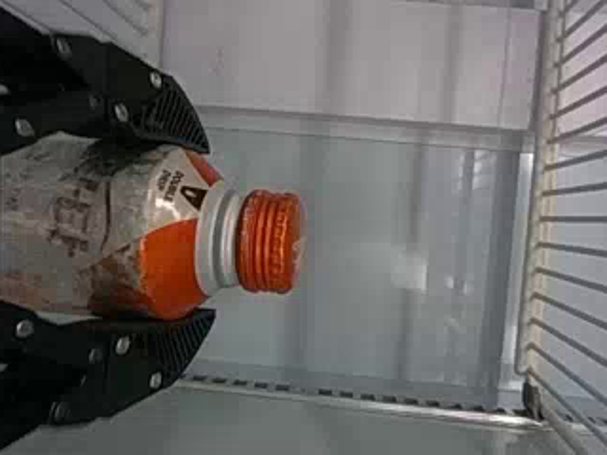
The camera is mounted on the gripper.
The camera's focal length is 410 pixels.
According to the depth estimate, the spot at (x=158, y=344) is 141 millimeters from the camera.
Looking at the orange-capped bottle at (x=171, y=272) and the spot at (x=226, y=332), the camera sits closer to the orange-capped bottle at (x=171, y=272).
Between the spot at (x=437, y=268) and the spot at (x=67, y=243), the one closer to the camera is the spot at (x=67, y=243).
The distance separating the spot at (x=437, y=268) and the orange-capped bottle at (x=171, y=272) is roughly 209 millimeters.
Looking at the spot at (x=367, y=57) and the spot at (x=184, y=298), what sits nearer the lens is the spot at (x=184, y=298).
